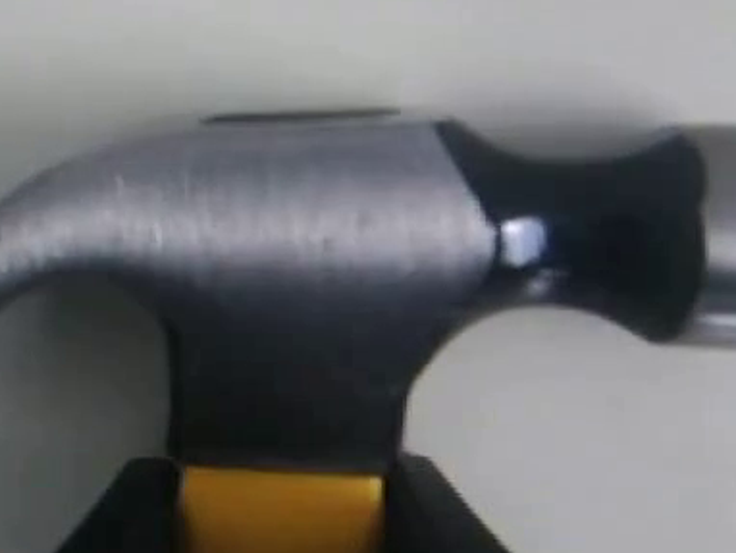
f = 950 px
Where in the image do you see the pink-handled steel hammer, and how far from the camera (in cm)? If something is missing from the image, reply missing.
missing
At what distance from the camera does point (x=239, y=49) appear (cm)?
11.2
Check: point (x=137, y=93) nearer than 20 centimeters to camera?
yes
Now find how far the hammer near (x=278, y=253) is from point (x=607, y=16). Use cm. If something is missing from the image, reply missing.
4.9
